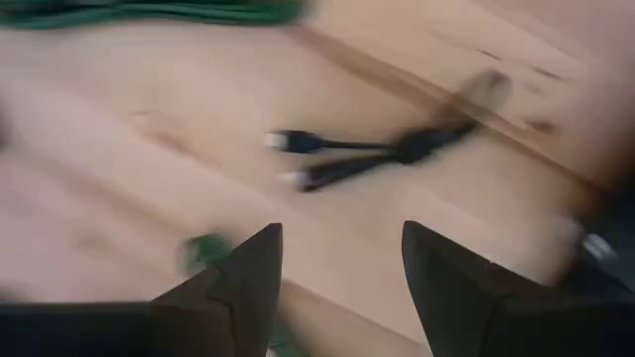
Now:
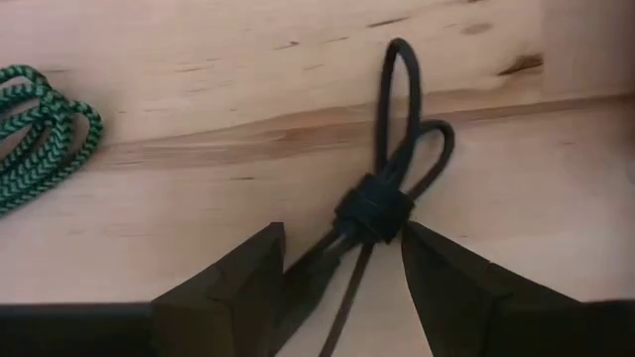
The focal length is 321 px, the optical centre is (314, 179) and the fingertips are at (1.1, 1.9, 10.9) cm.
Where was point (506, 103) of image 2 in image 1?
[519, 139]
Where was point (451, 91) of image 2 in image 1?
[496, 114]
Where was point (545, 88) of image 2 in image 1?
[543, 145]
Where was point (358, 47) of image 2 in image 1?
[467, 59]
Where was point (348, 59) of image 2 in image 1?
[458, 62]
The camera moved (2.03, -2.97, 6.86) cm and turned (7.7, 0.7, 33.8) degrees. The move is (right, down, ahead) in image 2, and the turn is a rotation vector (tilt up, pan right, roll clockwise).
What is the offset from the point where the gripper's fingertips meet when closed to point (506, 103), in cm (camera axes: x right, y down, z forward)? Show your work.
Same point in image 1: (519, 139)
Lens distortion: small
Without the rotation = (519, 139) rotated by (-7.7, -0.7, -33.8) degrees = (465, 78)
Parallax in x = 465 - 506 = -41 px
Pixels from centre = 465 - 314 = 151 px
Depth = (focal length * move right - pixels from centre * move ahead) / parallax = (321 * 2.03 - 151 * 6.86) / (-41) = (651.63 - 1035.86) / (-41) = -384.23 / (-41) = 9.4 cm
Right of the camera = (x - centre x) * depth / focal length = (506 - 314) * 9.4 / 321 = 5.6 cm
Down from the camera = (y - centre y) * depth / focal length = (103 - 179) * 9.4 / 321 = -2.2 cm
Offset = (right, down, depth) - fingertips = (5.6, -2.2, 9.4) - (1.1, 1.9, 10.9) = (4.5, -4.1, -1.5) cm
Between the fingers? no
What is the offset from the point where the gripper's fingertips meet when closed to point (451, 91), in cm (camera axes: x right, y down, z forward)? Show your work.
Same point in image 1: (496, 114)
Lens distortion: small, but the parallax is too slight for a reliable depth
Depth ≈ 9.7 cm
Right of the camera = (x - centre x) * depth / focal length = (451 - 314) * 9.7 / 321 = 4.1 cm
Down from the camera = (y - centre y) * depth / focal length = (91 - 179) * 9.7 / 321 = -2.7 cm
Offset = (right, down, depth) - fingertips = (4.1, -2.7, 9.7) - (1.1, 1.9, 10.9) = (3.0, -4.6, -1.2) cm
Between the fingers? no
